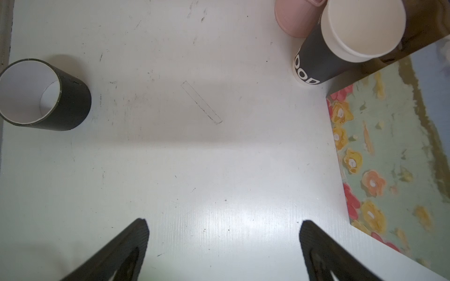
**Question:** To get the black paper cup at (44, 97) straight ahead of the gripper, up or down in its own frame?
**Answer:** Up.

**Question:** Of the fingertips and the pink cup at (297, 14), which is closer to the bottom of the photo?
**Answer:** The fingertips.

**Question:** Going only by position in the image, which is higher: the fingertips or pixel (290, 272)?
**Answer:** The fingertips.

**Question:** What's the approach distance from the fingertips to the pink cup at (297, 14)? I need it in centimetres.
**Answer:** About 23.5 cm.

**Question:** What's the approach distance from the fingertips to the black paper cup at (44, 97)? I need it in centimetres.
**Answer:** About 19.8 cm.

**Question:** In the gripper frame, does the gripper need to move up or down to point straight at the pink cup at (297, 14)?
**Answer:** Up.

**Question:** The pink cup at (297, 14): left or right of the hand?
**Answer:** Right.

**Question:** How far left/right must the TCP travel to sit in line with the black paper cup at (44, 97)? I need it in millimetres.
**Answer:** Left 289 mm.

